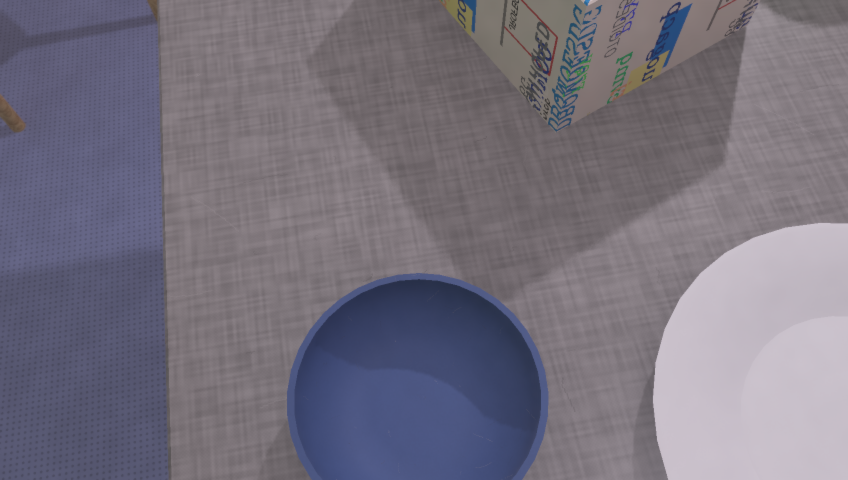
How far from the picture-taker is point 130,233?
1371 mm

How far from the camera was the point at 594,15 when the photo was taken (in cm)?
32.6

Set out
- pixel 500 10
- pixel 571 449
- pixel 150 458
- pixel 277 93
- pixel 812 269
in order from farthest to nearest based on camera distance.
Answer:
1. pixel 150 458
2. pixel 277 93
3. pixel 500 10
4. pixel 812 269
5. pixel 571 449

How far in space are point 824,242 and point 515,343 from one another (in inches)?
6.26

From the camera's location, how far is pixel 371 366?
0.337 meters

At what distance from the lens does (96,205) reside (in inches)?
55.10

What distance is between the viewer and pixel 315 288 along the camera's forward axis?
1.182 ft

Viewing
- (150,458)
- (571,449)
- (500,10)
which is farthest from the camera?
(150,458)

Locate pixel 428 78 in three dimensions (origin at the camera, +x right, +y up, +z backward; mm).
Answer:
(3, 92, -419)

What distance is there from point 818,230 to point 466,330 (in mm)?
175

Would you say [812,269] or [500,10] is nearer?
[812,269]

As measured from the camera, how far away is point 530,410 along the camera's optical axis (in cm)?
31.0

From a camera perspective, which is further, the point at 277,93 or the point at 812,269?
the point at 277,93

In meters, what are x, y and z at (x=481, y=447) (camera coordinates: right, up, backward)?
(0.025, -0.090, -0.318)

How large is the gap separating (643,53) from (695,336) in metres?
0.151

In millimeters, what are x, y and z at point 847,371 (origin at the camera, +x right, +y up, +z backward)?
(192, -60, -333)

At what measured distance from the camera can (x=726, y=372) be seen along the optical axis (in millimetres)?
329

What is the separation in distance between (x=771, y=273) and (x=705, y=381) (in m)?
0.064

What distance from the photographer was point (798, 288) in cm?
34.5

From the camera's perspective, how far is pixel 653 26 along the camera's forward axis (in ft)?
1.201

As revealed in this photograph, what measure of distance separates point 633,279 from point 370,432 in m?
0.147

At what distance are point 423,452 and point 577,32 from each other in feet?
0.654

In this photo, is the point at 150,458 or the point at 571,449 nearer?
the point at 571,449
